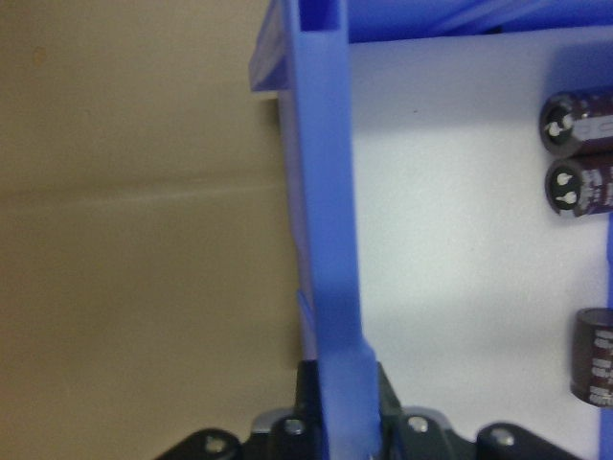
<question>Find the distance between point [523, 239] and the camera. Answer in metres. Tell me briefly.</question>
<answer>Point [523, 239] has a depth from the camera of 0.251 m.</answer>
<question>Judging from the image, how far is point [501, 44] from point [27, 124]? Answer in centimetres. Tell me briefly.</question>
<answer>Straight-line distance, point [501, 44] to point [27, 124]: 25.4 cm.</answer>
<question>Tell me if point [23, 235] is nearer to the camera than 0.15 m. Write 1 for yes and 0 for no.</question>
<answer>0</answer>
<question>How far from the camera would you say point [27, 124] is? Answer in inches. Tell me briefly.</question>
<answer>The distance from the camera to point [27, 124] is 9.2 in.</answer>
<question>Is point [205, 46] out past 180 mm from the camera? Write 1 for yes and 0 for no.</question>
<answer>1</answer>
